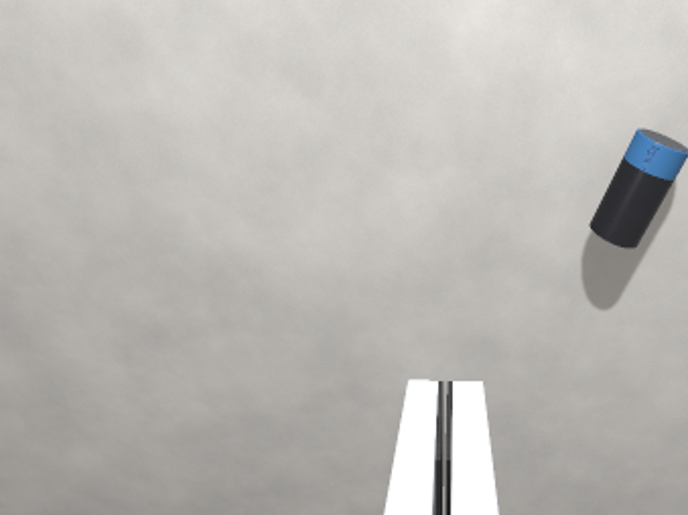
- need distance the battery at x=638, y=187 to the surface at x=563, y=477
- ~227 mm
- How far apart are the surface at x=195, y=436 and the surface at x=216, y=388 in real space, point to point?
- ~53 mm
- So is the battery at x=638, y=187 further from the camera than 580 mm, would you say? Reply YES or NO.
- NO
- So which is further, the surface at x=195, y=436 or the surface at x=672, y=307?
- the surface at x=195, y=436
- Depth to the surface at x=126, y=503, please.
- ~468 mm
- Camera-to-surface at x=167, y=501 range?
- ~457 mm
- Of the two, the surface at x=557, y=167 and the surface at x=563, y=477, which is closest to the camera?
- the surface at x=557, y=167
